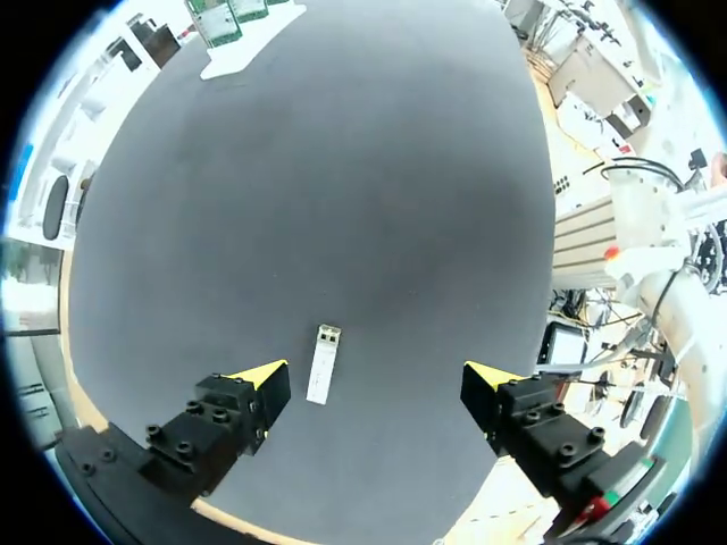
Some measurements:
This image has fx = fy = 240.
How far is the spot at (533, 307) from where the picture was taken in metres? A rough figure will do.
=> 0.17
Looking from the camera, how much further away is the spot at (525, 360) than the spot at (268, 376) in metres? A rough figure will do.
=> 0.08
Tell me how far into the scene the spot at (270, 326) sits, measured from the camera. I need it in metres. A rough figure will do.
=> 0.16
Estimate how far from the lens the spot at (350, 115) is. I need it in metres. A rough figure will do.
=> 0.18
Is the camera more than 0.3 m away from the spot at (283, 142)?
=> No
Camera distance of the spot at (475, 312) in metres? A rough figure will do.
=> 0.16
